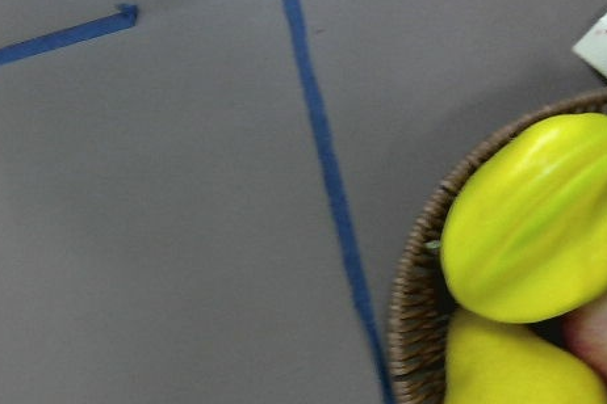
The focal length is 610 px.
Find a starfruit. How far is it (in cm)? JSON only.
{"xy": [536, 223], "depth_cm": 25.1}
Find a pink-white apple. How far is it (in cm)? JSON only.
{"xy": [594, 325], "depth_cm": 26.4}
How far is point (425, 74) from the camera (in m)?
0.338
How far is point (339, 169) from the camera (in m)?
0.342
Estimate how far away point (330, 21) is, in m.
0.346
